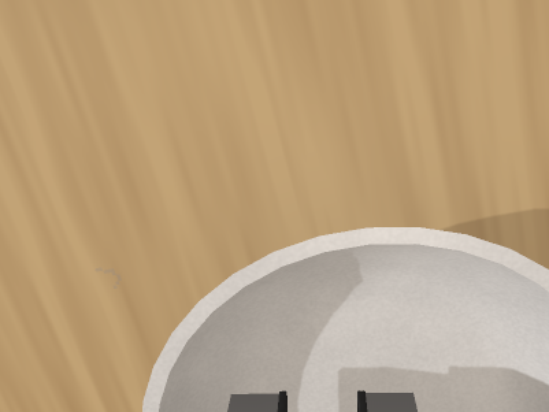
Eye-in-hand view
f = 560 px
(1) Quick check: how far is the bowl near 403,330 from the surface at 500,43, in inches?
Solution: Around 2.3 in
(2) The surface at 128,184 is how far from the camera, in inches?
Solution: Around 4.3 in
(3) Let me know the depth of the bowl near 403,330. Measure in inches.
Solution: Around 4.4 in
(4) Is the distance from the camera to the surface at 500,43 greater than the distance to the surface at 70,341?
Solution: No
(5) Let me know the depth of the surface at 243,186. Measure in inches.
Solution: Around 4.3 in
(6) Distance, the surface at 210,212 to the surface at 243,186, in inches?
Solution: Around 0.3 in
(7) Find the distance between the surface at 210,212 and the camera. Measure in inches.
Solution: Around 4.4 in
